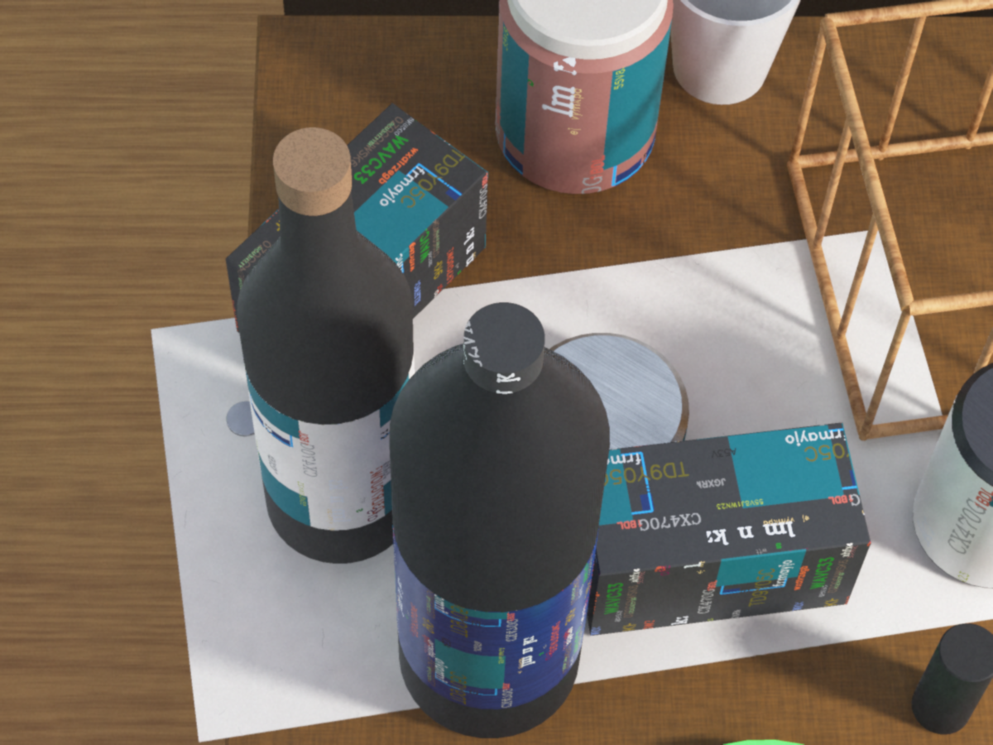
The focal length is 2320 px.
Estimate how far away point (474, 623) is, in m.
0.984
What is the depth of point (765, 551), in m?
1.075
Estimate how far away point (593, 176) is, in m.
1.236
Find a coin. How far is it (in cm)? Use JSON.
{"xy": [241, 419], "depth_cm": 118.4}
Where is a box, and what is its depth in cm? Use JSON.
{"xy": [726, 529], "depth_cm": 108.0}
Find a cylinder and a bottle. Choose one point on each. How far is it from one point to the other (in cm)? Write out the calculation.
Cylinder: at (954, 679), depth ≈ 105.5 cm
Bottle: at (495, 525), depth ≈ 90.0 cm
Difference in the image plane ≈ 22.3 cm
Depth difference = 105.5 - 90.0 = 15.5 cm
Distance = sqrt(difference in the image plane^2 + depth difference^2) = sqrt(22.3^2 + 15.5^2) = 27.2 cm
